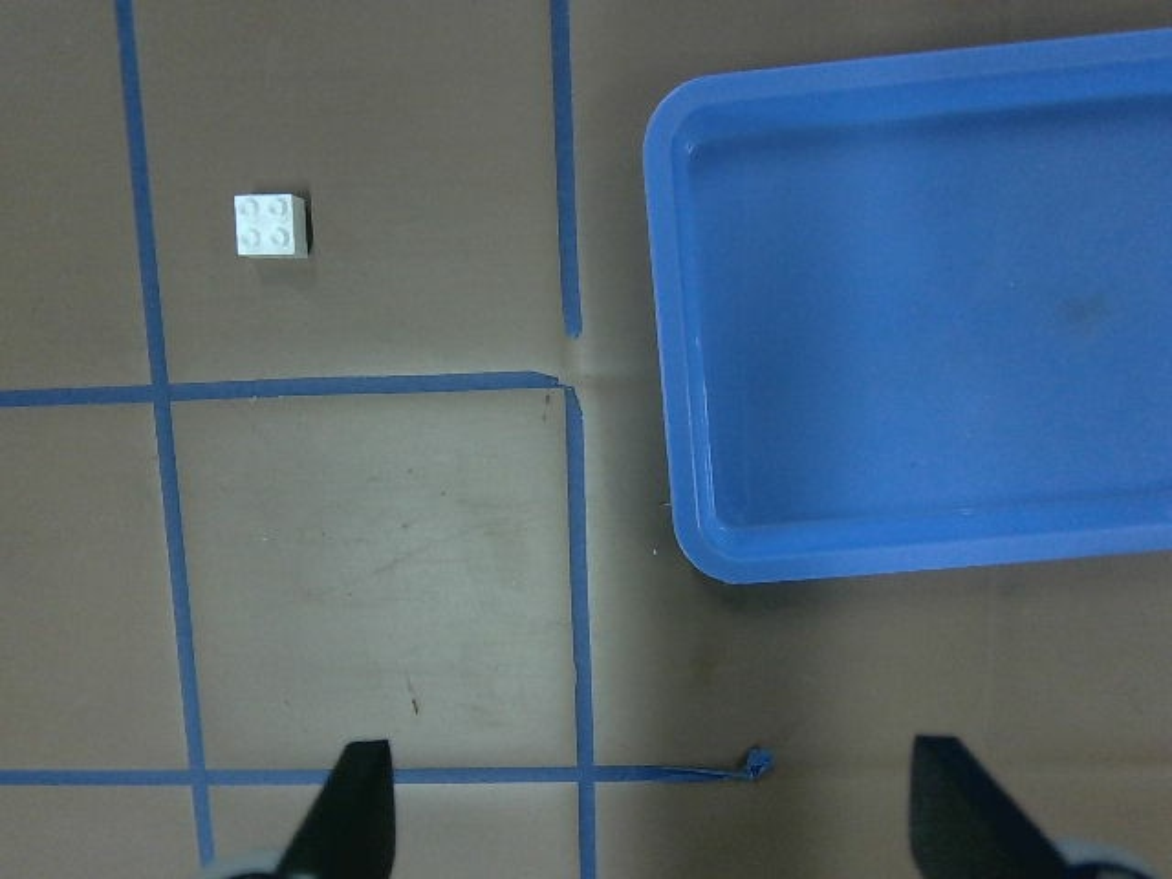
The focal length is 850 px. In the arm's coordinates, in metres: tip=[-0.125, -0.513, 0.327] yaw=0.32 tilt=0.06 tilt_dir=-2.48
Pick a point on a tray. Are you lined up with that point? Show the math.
Tray: pixel (912, 248)
Where the gripper would land: (643, 469)
Error right in the image ≈ 0.147 m
Error up in the image ≈ 0.124 m
Image right, in the arm's axes = (cos(yaw), sin(yaw)) = (cos(0.32), sin(0.32)) = (0.949, 0.315)
Image up, in the arm's axes = (-sin(yaw), cos(yaw)) = (-0.315, 0.949)
Move = error right × image right + error up × image up = 0.147 × (0.949, 0.315) + 0.124 × (-0.315, 0.949) = (0.100, 0.164) m
Goal = tip + move = (-0.125, -0.513) + (0.100, 0.164) = (-0.025, -0.349) m
Length of the move = √(0.100² + 0.164²) = 0.192 m
Lined up (within 0.02 m)? 0.192 ≥ 0.02, so no
